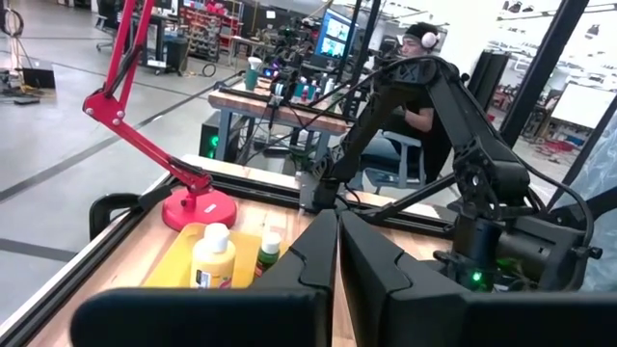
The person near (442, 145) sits 206.7 centimeters from the camera.
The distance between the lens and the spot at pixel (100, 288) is 44.0 centimeters.
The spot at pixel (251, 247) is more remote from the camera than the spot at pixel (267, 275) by 46.3 centimeters.
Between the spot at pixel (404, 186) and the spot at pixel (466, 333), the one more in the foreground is the spot at pixel (466, 333).
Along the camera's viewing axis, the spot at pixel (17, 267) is 138.5 centimeters out.
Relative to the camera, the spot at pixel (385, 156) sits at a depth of 222.3 centimeters.
